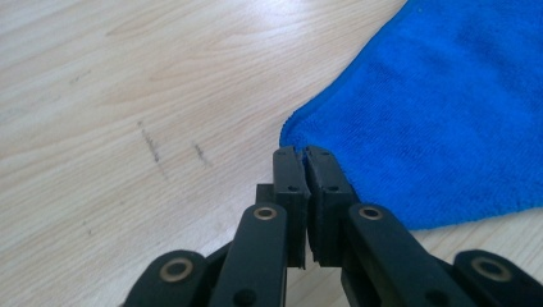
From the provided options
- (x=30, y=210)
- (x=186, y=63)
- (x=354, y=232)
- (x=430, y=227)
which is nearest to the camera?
(x=354, y=232)

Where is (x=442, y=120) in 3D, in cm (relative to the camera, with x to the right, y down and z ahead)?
(8.4, -1.6, 13.7)

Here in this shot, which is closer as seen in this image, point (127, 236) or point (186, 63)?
point (127, 236)

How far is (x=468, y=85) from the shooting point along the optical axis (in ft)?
0.496

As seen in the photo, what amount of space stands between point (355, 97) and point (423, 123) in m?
0.036

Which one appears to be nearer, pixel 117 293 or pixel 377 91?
pixel 117 293

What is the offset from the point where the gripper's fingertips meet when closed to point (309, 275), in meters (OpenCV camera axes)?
(0.007, 0.045, 0.006)

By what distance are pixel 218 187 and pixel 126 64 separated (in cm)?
10.6

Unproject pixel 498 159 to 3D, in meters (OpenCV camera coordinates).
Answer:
(0.112, 0.003, 0.136)

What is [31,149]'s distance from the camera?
0.152m

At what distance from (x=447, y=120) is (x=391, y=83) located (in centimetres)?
3.6

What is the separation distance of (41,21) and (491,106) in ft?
0.956

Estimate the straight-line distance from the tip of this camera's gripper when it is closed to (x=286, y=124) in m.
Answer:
0.041

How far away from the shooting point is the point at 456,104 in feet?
0.470

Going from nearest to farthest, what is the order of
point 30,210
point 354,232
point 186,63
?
point 354,232 → point 30,210 → point 186,63

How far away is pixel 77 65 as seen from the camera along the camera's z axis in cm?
17.8

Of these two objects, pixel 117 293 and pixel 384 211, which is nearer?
pixel 384 211

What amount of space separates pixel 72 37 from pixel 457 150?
244 mm

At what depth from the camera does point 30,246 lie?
0.129m

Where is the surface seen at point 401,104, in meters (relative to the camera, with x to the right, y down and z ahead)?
(0.068, -0.026, 0.145)

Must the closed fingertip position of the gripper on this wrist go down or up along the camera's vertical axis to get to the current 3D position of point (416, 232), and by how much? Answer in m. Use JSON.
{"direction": "down", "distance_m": 0.024}

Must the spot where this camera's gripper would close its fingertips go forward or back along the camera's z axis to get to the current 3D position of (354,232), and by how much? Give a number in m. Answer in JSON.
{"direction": "back", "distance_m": 0.046}

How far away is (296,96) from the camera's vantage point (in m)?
0.161

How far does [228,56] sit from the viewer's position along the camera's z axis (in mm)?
176

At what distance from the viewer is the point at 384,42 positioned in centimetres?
17.1

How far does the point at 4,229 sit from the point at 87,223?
4.0 centimetres

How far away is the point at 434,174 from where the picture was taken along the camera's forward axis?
0.120m
